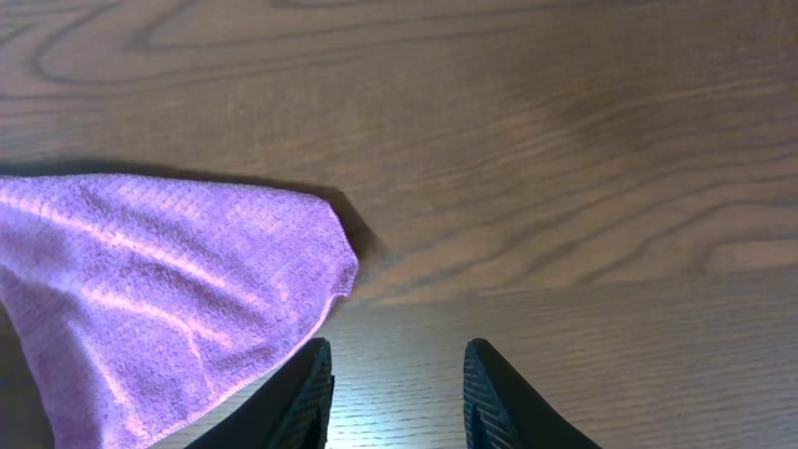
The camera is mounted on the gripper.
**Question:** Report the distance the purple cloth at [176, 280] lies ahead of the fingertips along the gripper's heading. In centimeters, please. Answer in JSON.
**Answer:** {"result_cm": 17.8}

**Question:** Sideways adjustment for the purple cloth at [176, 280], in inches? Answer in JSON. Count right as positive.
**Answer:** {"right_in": -6.4}

